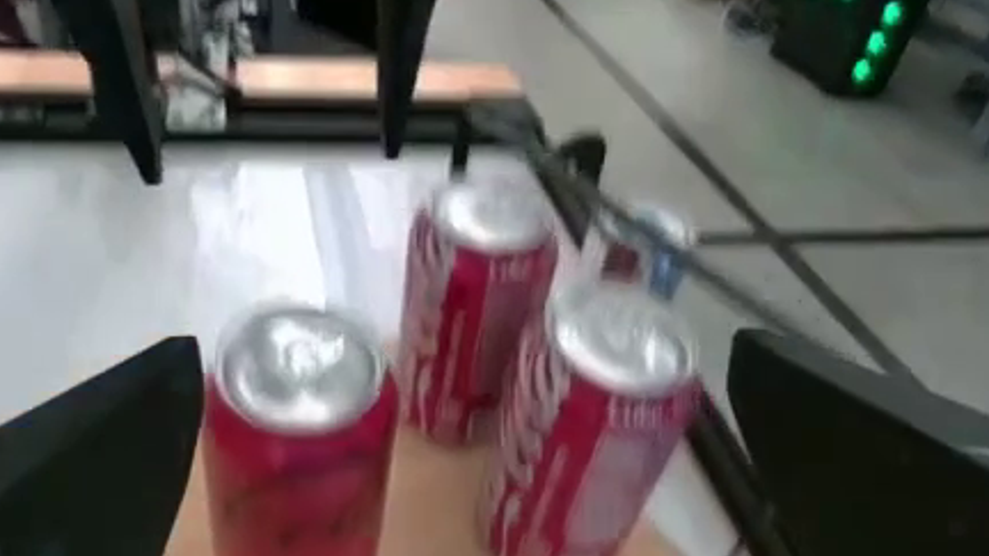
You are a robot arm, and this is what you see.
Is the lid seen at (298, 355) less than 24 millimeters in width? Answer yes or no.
no
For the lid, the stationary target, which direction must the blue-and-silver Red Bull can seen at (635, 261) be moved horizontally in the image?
left
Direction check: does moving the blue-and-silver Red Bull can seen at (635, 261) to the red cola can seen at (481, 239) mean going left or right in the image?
left
